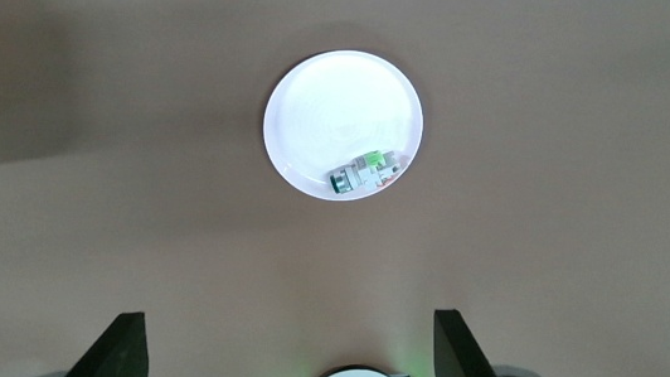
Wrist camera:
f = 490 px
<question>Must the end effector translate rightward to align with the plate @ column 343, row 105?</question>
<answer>yes</answer>
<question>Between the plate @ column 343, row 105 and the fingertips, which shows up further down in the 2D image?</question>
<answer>The fingertips.</answer>
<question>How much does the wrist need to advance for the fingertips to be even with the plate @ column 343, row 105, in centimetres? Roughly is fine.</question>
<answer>41 cm.</answer>
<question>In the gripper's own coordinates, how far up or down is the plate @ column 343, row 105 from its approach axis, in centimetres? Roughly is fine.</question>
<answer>6 cm up.</answer>
